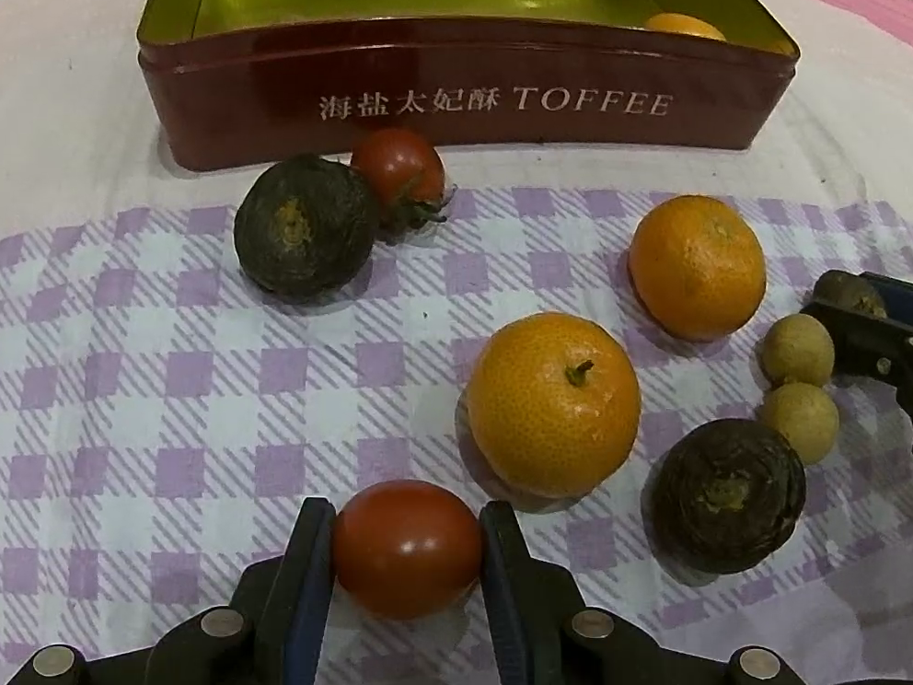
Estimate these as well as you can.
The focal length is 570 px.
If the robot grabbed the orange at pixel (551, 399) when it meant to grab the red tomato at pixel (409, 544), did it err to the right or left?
Right
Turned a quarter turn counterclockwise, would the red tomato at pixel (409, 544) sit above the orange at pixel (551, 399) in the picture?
No
